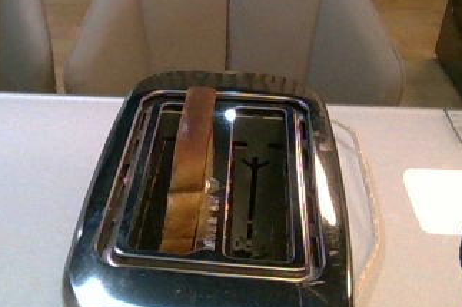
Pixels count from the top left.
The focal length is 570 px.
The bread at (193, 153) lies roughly twenty-three centimetres from the fingertips.
